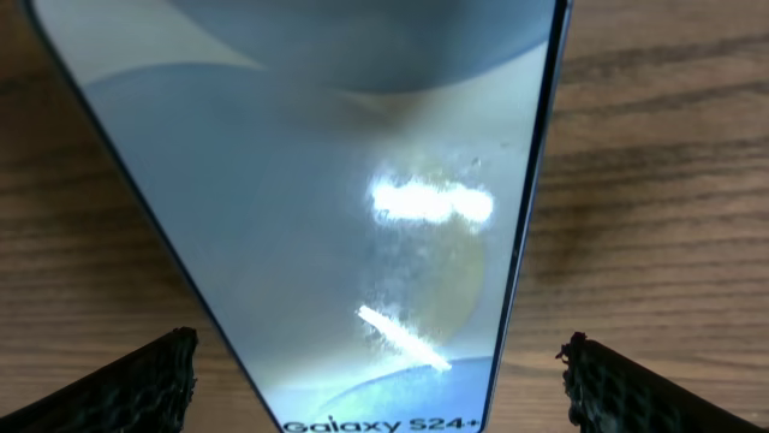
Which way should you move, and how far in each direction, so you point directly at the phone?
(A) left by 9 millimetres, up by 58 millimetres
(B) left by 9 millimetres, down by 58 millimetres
(A) left by 9 millimetres, up by 58 millimetres

